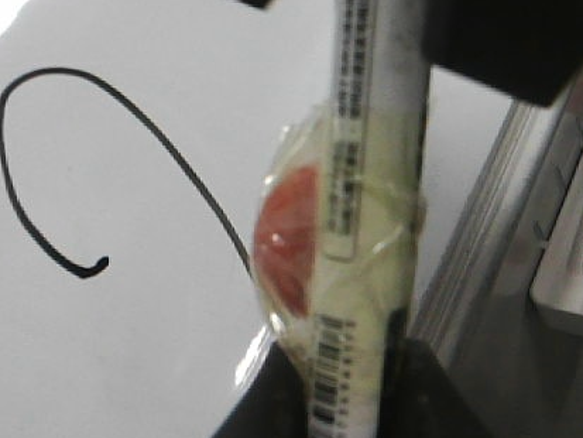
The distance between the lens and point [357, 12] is 9 cm.
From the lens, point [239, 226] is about 23 cm away.
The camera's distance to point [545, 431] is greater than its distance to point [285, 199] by 31 cm.
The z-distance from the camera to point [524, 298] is 39 cm.
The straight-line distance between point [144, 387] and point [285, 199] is 12 cm.
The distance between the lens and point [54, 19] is 24 cm.
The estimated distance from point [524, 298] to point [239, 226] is 22 cm.
